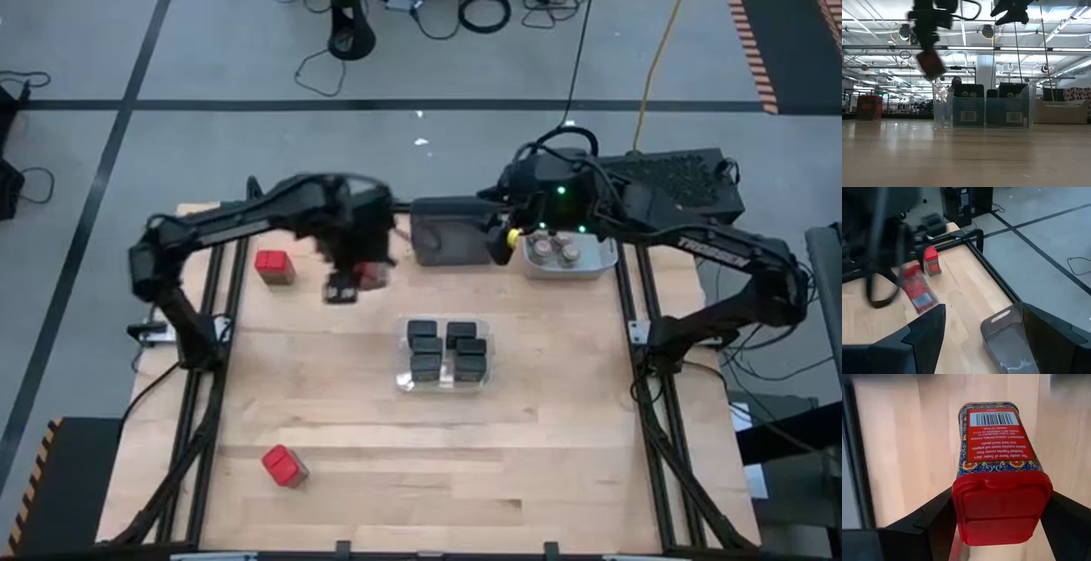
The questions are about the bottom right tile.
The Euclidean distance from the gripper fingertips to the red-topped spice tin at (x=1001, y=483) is 3.6 cm.
